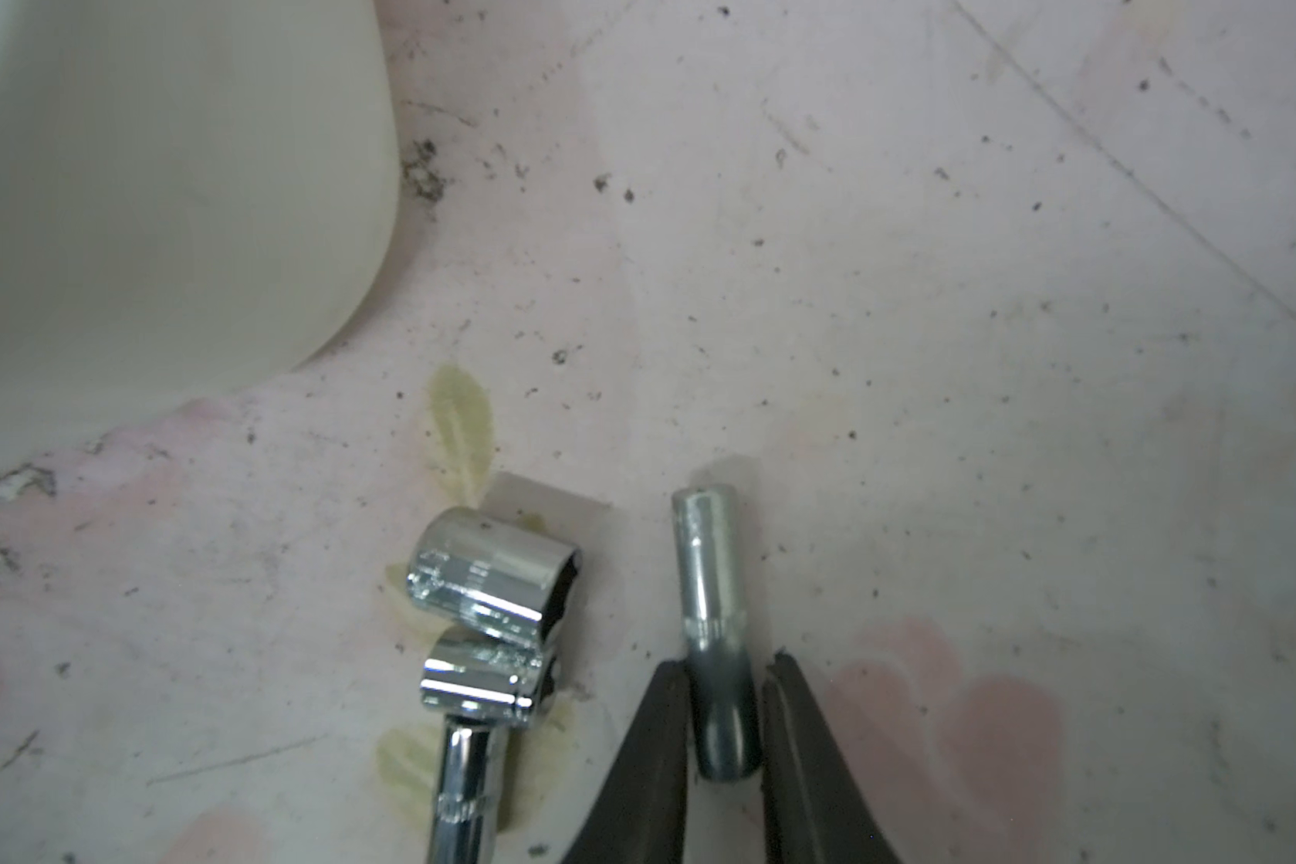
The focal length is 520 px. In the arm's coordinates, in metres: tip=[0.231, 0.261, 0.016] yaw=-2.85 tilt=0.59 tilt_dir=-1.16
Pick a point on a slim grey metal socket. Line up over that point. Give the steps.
Slim grey metal socket: pixel (711, 571)
Spot straight below the gripper: (721, 688)
Gap right in the image ~ -0.002 m
Gap up in the image ~ 0.020 m
Image right, in the arm's axes = (cos(yaw), sin(yaw)) = (cos(-2.85), sin(-2.85)) = (-0.958, -0.287)
Image up, in the arm's axes = (-sin(yaw), cos(yaw)) = (0.287, -0.958)
Move = gap right * image right + gap up * image up = -0.002 * (-0.958, -0.287) + 0.020 * (0.287, -0.958) = (0.008, -0.019) m
Target = tip + move = (0.231, 0.261) + (0.008, -0.019) = (0.239, 0.242) m
Length of the move = sqrt(0.008**2 + (-0.019)**2) = 0.021 m
Lined up before the move (within 0.02 m)? 0.021 >= 0.02, so no
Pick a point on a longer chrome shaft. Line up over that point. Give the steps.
Longer chrome shaft: pixel (465, 795)
Spot straight below the gripper: (721, 688)
Gap right in the image ~ -0.046 m
Gap up in the image ~ -0.017 m
Image right, in the arm's axes = (cos(yaw), sin(yaw)) = (cos(-2.85), sin(-2.85)) = (-0.958, -0.287)
Image up, in the arm's axes = (-sin(yaw), cos(yaw)) = (0.287, -0.958)
Move = gap right * image right + gap up * image up = -0.046 * (-0.958, -0.287) + (-0.017) * (0.287, -0.958) = (0.039, 0.029) m
Target = tip + move = (0.231, 0.261) + (0.039, 0.029) = (0.270, 0.290) m
Length of the move = sqrt(0.039**2 + 0.029**2) = 0.049 m
Lined up before the move (within 0.02 m)? 0.049 >= 0.02, so no
